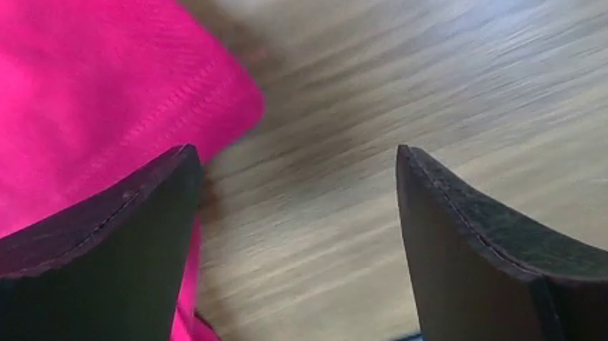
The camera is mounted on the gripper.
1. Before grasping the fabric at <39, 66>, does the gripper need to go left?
yes
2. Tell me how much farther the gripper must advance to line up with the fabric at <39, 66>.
Looks like 0.5 in.
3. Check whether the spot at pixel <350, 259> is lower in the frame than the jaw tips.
Yes.
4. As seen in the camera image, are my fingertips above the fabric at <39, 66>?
No.
